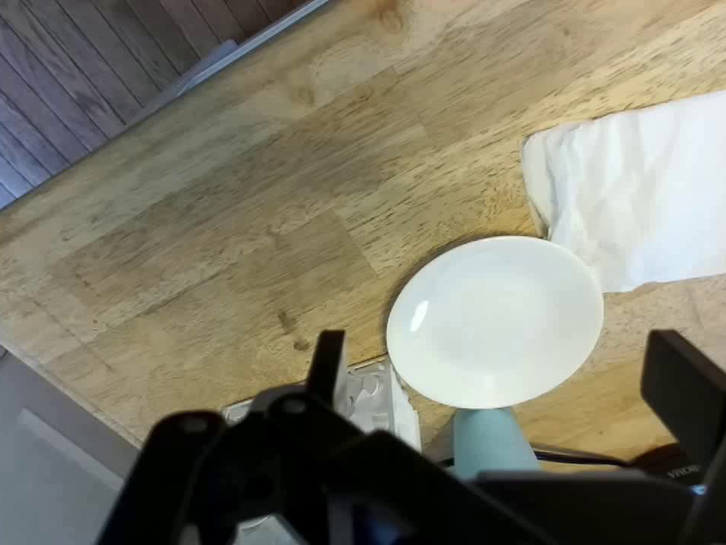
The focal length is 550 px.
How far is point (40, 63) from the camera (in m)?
1.127
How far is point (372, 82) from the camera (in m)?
0.340
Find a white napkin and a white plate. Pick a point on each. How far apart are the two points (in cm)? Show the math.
White napkin: at (643, 175), depth ≈ 37.7 cm
White plate: at (498, 309), depth ≈ 43.7 cm
Gap in the image plane ≈ 12.8 cm
Depth gap = 43.7 − 37.7 = 6.0 cm
Straight-line distance = √(gap in the image plane² + depth gap²) = √(12.8² + 6.0²) = 14.1 cm
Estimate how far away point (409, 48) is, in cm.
33.0
